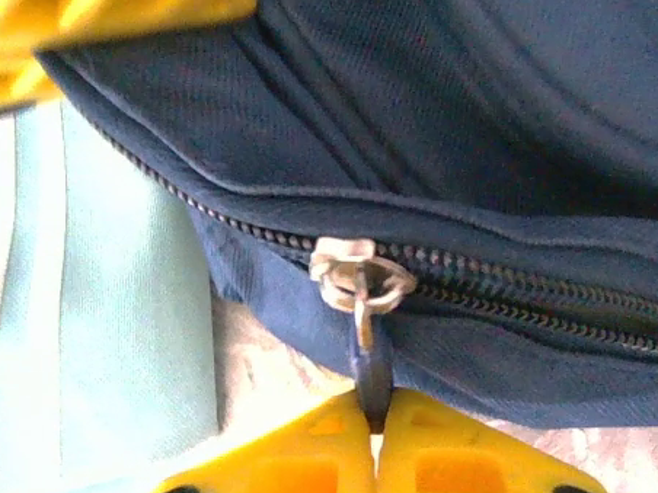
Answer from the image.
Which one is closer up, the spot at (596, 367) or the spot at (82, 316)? The spot at (596, 367).
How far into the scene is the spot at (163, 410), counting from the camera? 17.6 centimetres.
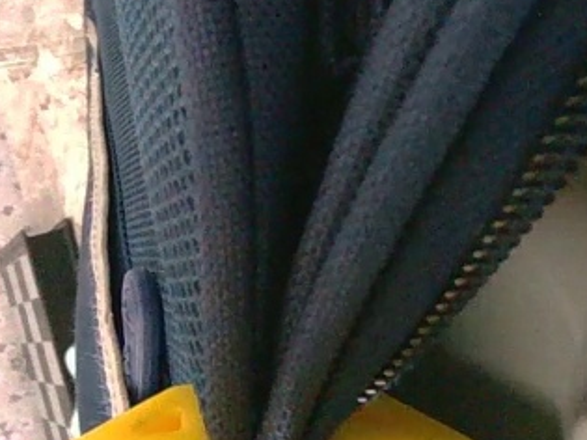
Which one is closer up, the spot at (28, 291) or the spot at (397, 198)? The spot at (397, 198).
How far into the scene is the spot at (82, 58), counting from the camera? 51.0 centimetres.
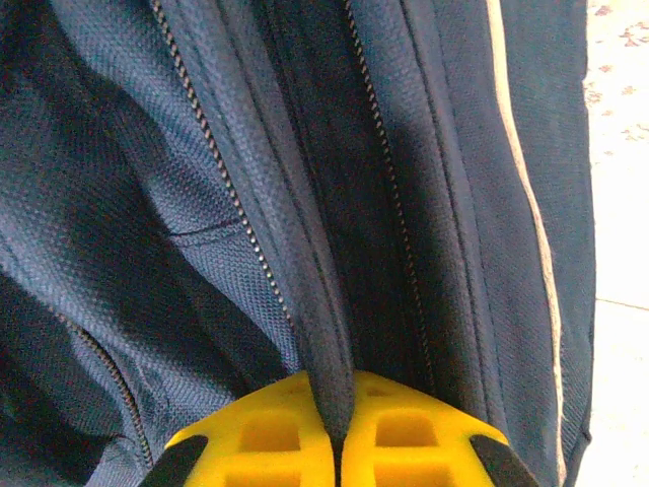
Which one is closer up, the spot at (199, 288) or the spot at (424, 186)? The spot at (424, 186).
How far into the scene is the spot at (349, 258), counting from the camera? 8.8 centimetres.
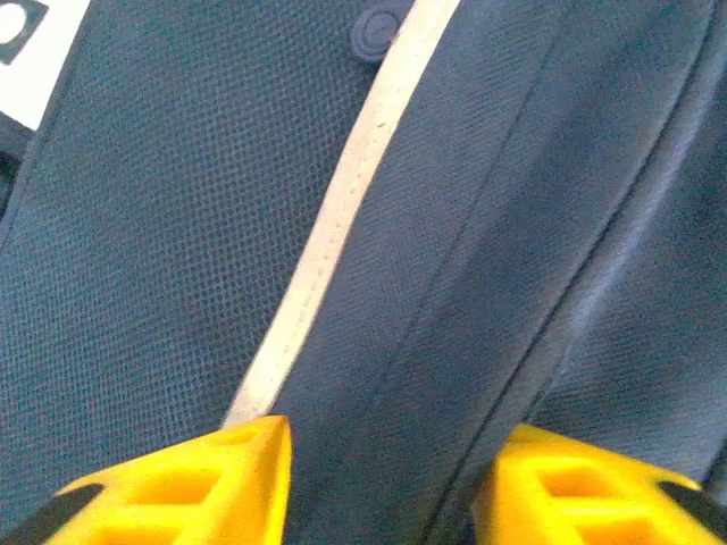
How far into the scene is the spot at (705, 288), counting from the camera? 8.3 centimetres.
